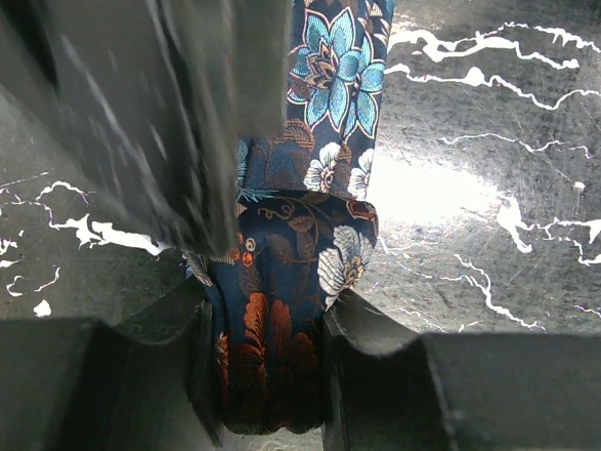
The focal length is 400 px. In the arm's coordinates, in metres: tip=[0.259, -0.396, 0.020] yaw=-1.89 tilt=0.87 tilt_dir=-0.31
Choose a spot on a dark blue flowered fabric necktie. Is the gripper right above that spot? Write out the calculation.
Dark blue flowered fabric necktie: at (307, 220)
Spot straight below the gripper: (272, 260)
Gap right in the image ≈ 0.009 m
Gap up in the image ≈ 0.017 m
Image right, in the arm's axes = (cos(yaw), sin(yaw)) = (cos(-1.89), sin(-1.89)) = (-0.314, -0.949)
Image up, in the arm's axes = (-sin(yaw), cos(yaw)) = (0.949, -0.314)
Move = gap right × image right + gap up × image up = 0.009 × (-0.314, -0.949) + 0.017 × (0.949, -0.314) = (0.013, -0.014) m
Goal = tip + move = (0.259, -0.396) + (0.013, -0.014) = (0.272, -0.410) m
Distance to move = √(0.013² + (-0.014)²) = 0.019 m
Lined up (within 0.02 m)? 0.019 < 0.02, so yes
